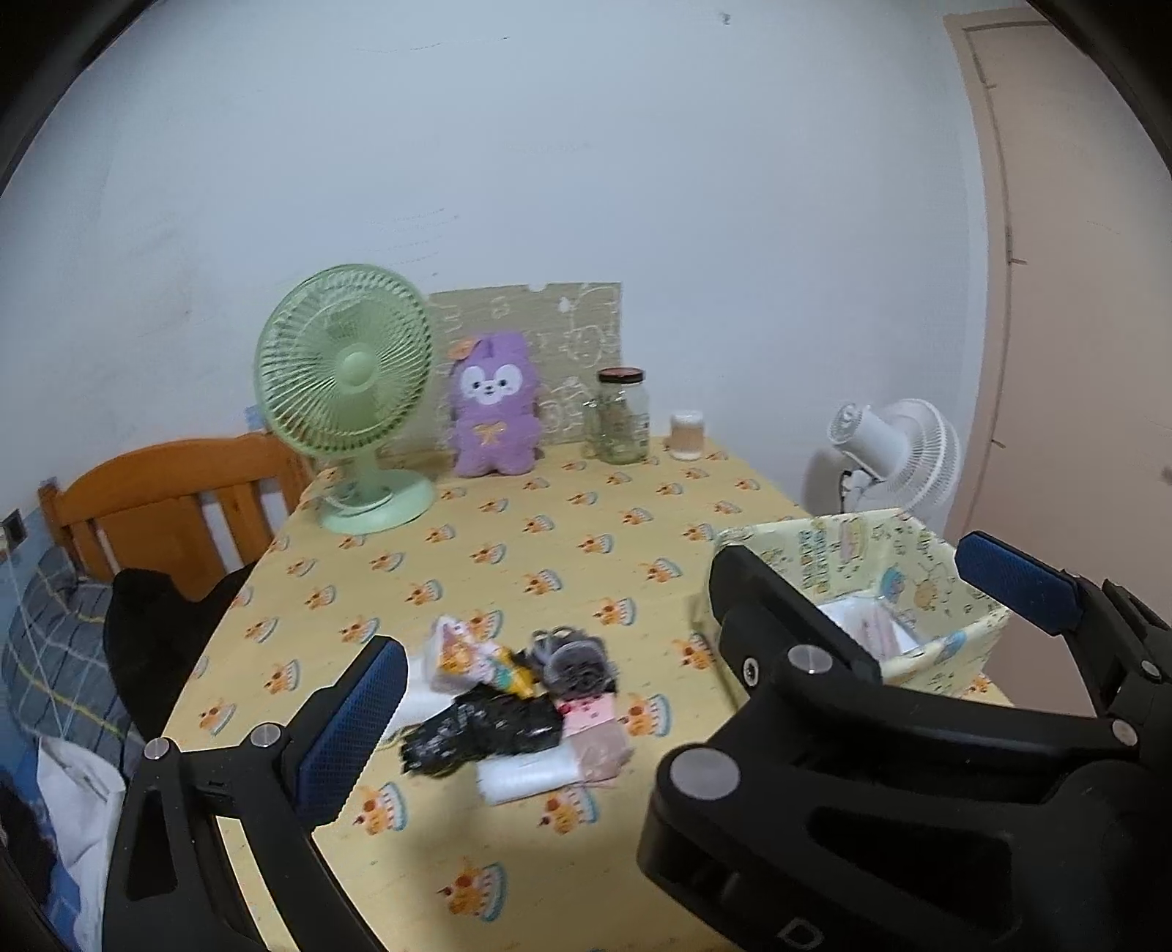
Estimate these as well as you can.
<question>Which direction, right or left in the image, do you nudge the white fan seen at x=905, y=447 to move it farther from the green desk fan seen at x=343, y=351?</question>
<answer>right</answer>
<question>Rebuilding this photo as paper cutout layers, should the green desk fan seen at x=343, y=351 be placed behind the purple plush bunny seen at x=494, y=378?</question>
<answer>no</answer>
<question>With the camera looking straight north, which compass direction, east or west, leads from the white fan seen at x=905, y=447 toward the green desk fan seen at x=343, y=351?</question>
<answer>west</answer>
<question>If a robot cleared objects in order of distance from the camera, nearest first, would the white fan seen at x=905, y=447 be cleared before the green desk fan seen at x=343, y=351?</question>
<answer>no</answer>
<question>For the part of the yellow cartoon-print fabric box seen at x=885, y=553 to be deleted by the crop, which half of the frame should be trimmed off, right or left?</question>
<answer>right</answer>
